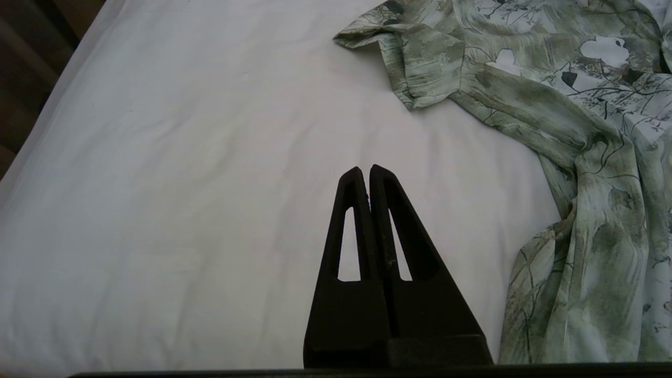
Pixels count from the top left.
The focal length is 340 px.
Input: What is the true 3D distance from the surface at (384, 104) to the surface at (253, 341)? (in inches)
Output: Best guess: 10.2 in.
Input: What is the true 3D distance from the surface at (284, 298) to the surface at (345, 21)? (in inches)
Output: Best guess: 13.4 in.
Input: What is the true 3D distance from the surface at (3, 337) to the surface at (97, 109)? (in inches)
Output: Best guess: 8.8 in.
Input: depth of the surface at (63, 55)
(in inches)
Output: About 44.6 in from the camera.
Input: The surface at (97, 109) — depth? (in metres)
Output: I'd say 0.360 m.
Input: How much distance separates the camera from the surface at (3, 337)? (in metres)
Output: That's 0.261 m.
